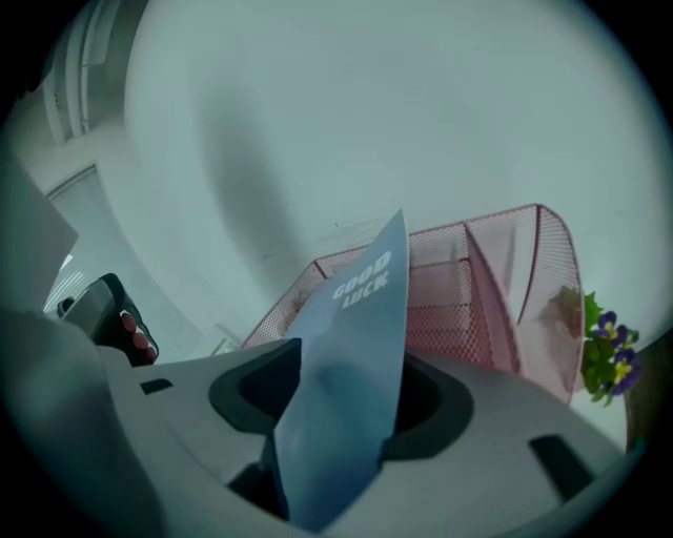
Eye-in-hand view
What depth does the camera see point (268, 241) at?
around 340mm
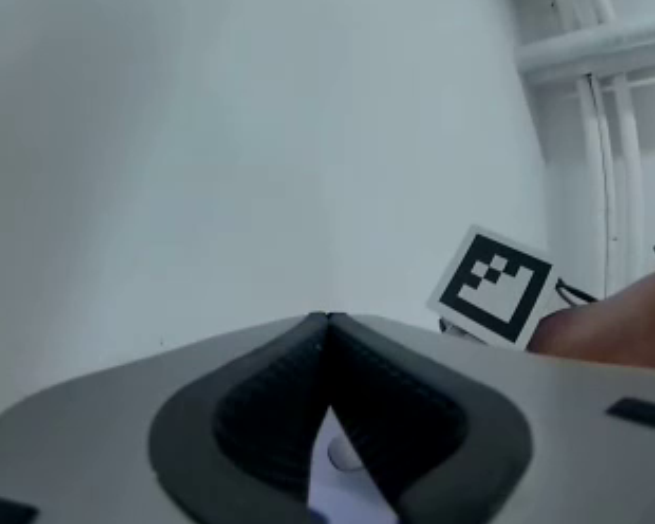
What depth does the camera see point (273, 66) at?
around 354mm
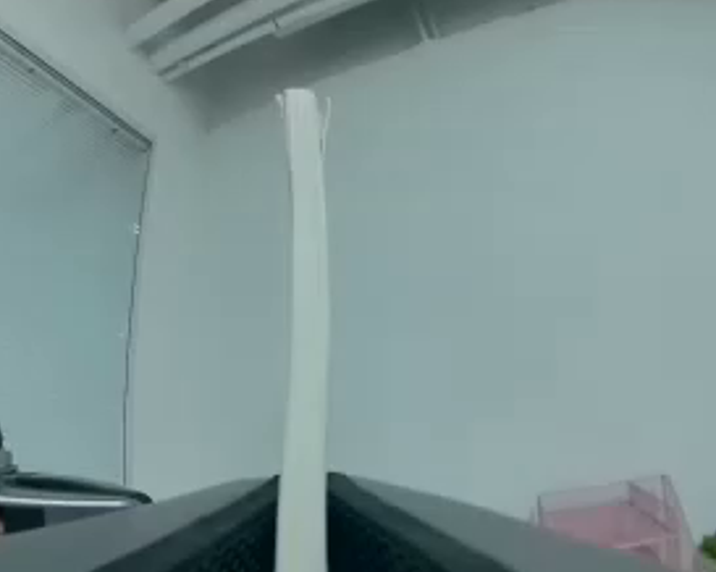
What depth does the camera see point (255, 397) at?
around 1194mm
